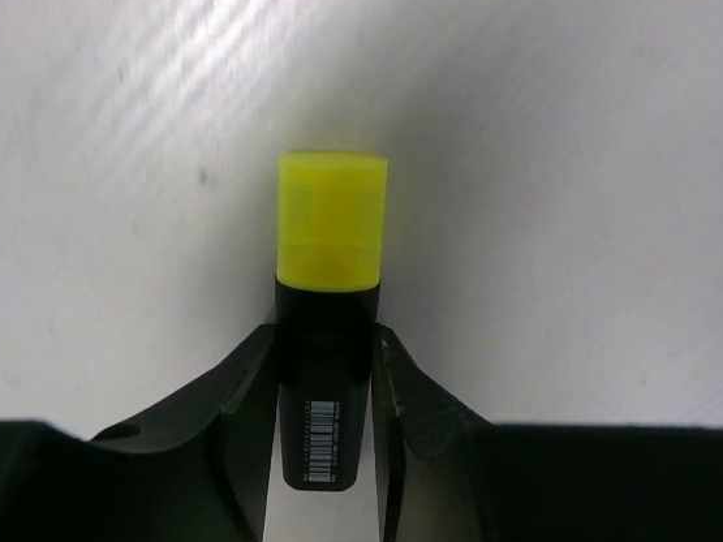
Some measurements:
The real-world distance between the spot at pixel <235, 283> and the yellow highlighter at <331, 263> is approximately 34 mm.
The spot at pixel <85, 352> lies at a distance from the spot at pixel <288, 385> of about 63 mm.
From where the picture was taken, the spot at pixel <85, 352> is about 148 mm away.
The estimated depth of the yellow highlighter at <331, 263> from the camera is 124 mm.
